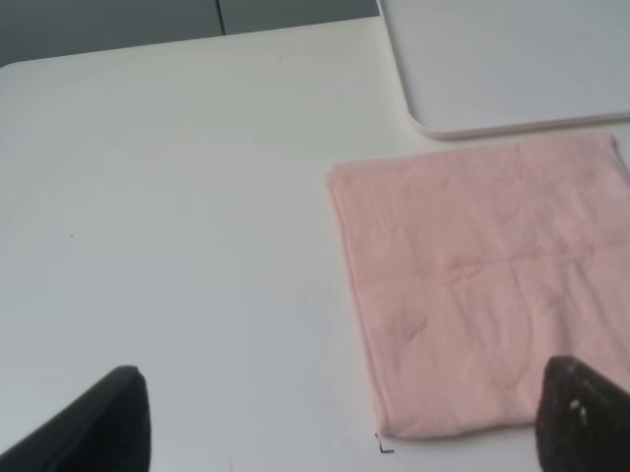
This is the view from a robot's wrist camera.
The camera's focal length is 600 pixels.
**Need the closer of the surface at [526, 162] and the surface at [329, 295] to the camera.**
The surface at [329, 295].

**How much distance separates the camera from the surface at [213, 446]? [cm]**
Approx. 37.5 centimeters.

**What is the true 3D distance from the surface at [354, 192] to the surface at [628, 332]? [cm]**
Approx. 22.5 centimeters.

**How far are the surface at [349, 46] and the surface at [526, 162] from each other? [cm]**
Approx. 22.6 centimeters.

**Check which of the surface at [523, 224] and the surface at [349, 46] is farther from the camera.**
The surface at [349, 46].

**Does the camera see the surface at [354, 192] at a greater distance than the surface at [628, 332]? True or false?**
True.

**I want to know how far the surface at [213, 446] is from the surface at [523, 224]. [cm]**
Approx. 28.2 centimeters.

